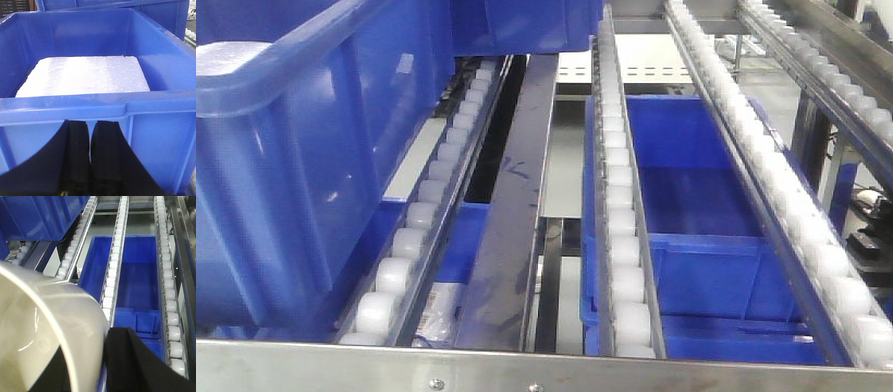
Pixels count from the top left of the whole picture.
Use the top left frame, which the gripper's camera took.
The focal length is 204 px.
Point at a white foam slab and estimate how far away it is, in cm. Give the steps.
Location: (85, 76)
Opposite edges: (26, 78), (143, 72)
Span in pixels = √((143 - 26)² + (78 - 72)²) = 117 px
True span ≈ 24.3 cm
Distance from the camera = focal length × true span / span in pixels = 204 × 24.3 / 117 = 42.4 cm
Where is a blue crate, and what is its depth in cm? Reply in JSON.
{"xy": [61, 109], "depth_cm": 17.2}
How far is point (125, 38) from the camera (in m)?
0.617
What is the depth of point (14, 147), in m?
0.218
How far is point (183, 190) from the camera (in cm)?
27.0
